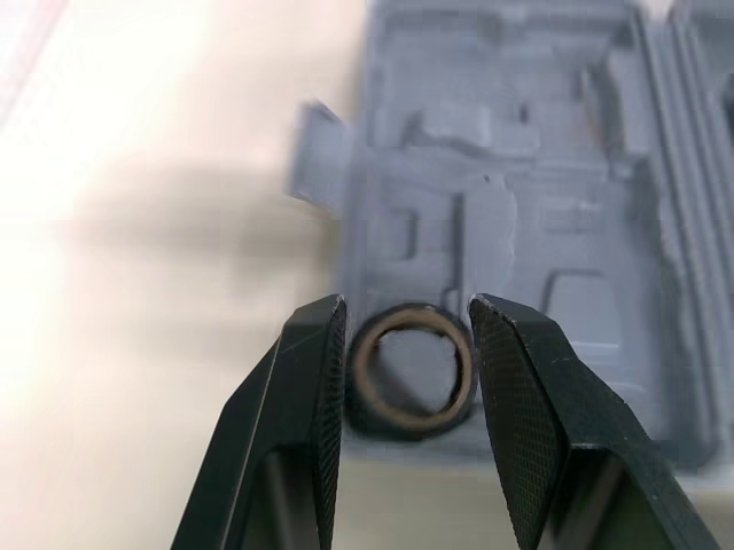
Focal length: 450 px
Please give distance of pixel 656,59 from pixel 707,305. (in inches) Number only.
4.2
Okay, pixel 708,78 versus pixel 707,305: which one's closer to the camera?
pixel 707,305
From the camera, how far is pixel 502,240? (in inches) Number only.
6.5
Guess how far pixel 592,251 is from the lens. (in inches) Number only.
6.4
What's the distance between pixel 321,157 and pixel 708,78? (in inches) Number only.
6.2
